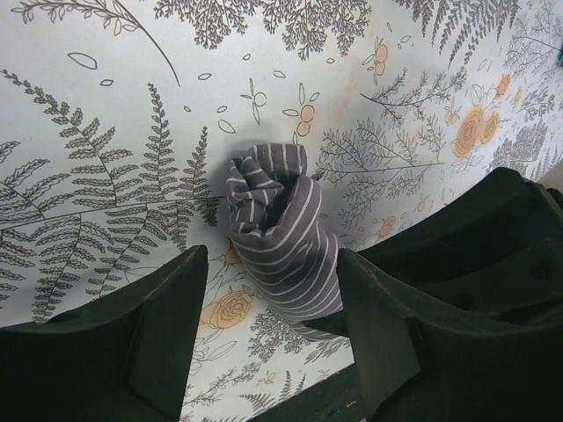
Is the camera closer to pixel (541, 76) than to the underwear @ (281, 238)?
No.
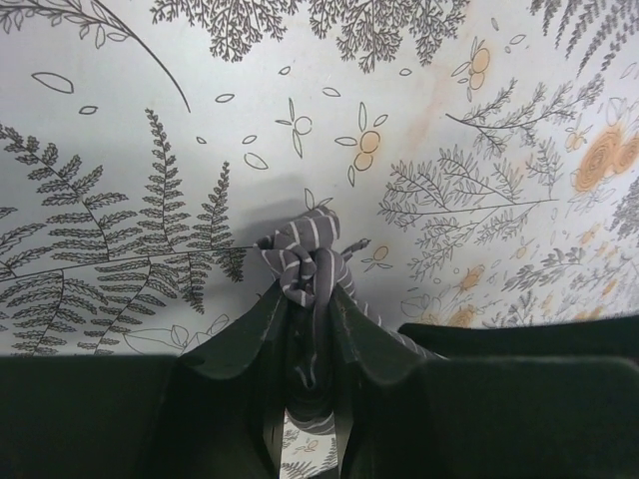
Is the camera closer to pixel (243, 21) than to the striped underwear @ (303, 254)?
Yes.
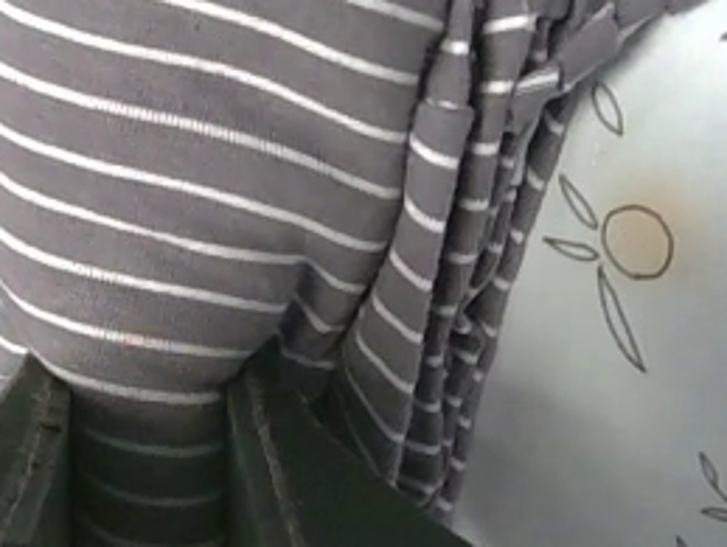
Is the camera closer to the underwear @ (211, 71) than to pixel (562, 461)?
Yes.
